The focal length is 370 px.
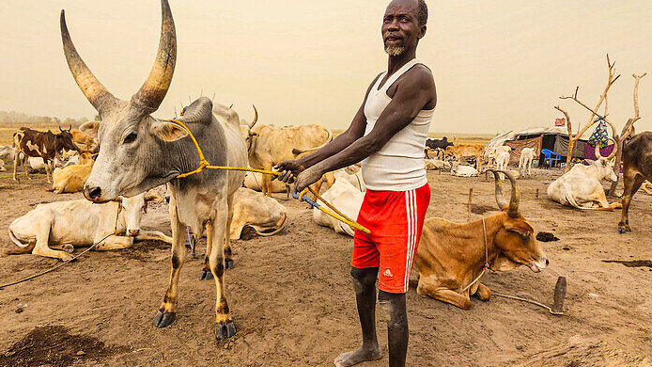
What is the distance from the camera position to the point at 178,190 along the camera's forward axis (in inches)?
142

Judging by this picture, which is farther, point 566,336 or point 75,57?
point 566,336

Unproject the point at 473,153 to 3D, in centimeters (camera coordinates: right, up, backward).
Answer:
(1117, 219, -2983)

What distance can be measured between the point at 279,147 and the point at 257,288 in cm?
746

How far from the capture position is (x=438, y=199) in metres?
13.2

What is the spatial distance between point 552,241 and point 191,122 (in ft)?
24.8

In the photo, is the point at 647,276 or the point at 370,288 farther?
the point at 647,276

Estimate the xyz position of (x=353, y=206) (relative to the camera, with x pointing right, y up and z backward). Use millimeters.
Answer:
(493, -479, -7382)

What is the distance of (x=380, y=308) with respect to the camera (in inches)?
187

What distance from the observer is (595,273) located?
605 centimetres

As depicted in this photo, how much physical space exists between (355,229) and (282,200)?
8736 millimetres

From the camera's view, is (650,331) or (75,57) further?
(650,331)

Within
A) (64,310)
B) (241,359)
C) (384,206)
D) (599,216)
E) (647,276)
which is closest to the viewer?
(384,206)

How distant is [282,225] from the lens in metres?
7.69

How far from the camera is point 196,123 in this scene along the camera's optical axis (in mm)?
3642

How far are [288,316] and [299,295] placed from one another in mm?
548

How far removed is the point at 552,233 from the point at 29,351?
947 centimetres

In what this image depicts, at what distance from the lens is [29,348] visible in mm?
3073

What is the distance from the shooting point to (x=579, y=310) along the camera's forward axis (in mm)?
4658

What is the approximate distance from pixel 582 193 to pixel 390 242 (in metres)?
11.5

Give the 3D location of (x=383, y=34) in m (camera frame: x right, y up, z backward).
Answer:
(0.37, 1.01, -2.62)

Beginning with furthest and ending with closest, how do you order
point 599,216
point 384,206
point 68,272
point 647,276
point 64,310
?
point 599,216
point 647,276
point 68,272
point 64,310
point 384,206

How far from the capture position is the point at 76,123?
6509cm
